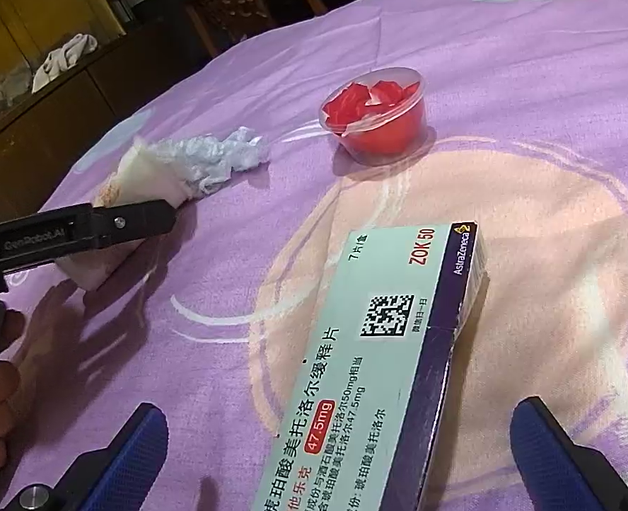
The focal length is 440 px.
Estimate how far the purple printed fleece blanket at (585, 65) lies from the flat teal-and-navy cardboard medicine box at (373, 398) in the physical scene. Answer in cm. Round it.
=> 24 cm
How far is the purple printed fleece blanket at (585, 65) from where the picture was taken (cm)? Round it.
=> 21 cm
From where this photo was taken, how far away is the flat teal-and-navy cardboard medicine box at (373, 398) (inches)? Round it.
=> 4 in
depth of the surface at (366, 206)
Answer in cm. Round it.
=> 19 cm
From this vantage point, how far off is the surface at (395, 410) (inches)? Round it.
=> 4 in
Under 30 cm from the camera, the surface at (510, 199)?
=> Yes
